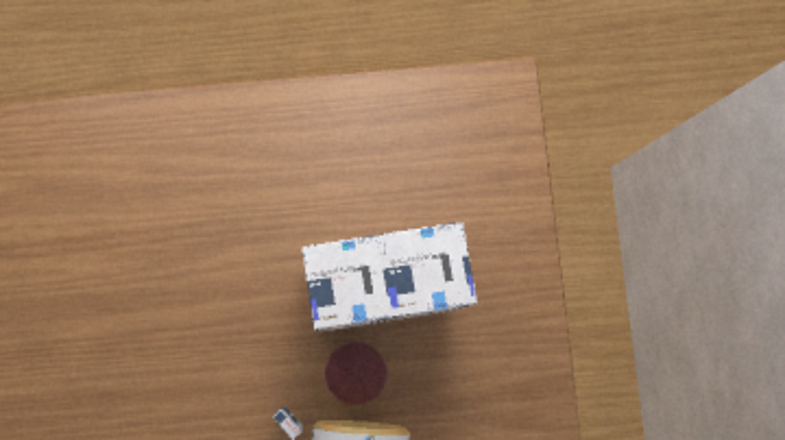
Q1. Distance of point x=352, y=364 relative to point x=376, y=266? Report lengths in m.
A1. ~0.145 metres

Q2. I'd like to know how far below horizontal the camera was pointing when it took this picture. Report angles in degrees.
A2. ~82 degrees

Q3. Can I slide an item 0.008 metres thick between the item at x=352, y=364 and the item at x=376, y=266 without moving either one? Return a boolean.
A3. true

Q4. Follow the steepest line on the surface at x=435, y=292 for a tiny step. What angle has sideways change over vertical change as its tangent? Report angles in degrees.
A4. ~90 degrees

